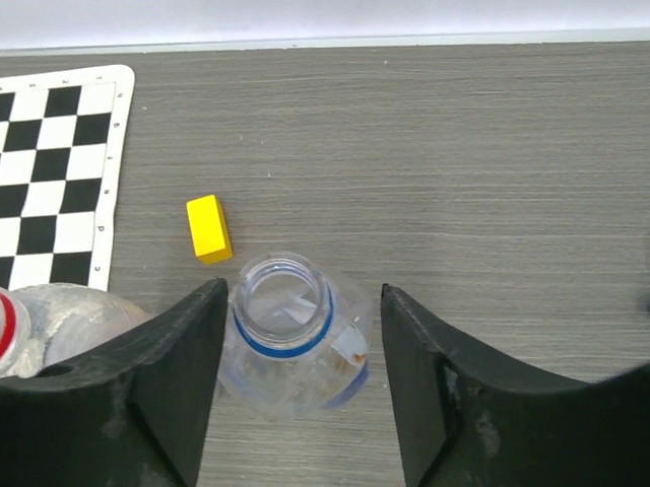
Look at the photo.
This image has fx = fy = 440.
Input: what is distance between the point at [445, 265] and the point at [63, 53]
(Unit: m)
Output: The point at [445, 265] and the point at [63, 53] sit about 0.456 meters from each other.
Input: Where along the depth axis is the point at [185, 152], counting from the camera (m)?
Output: The point at [185, 152] has a depth from the camera of 0.410 meters.
Input: How far does the camera sit from the point at [83, 171] (m)?
Output: From where the picture was taken, the point at [83, 171] is about 0.409 meters away.
